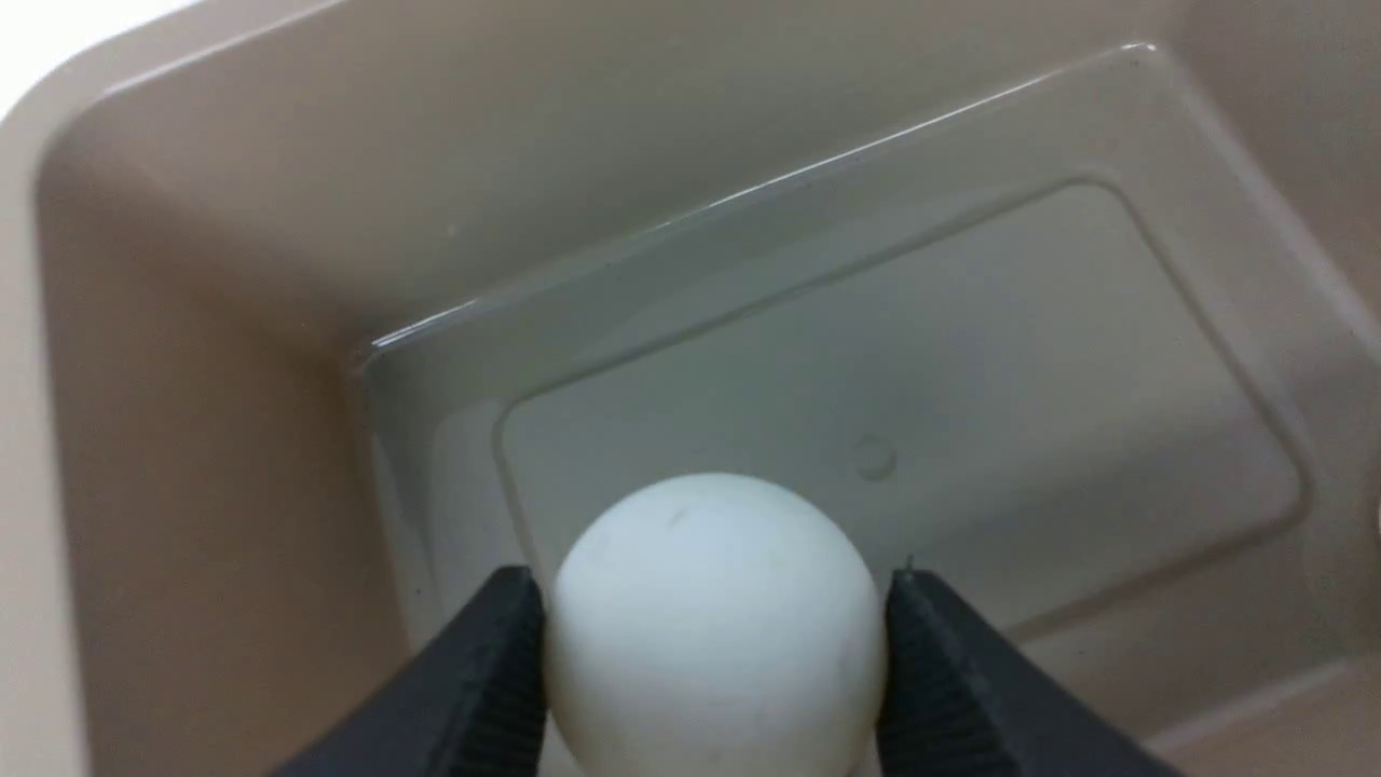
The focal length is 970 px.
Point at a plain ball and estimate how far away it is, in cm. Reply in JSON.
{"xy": [716, 638], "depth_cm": 9.9}
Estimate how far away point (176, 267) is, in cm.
20.8
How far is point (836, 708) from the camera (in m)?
0.100
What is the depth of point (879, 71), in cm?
24.3
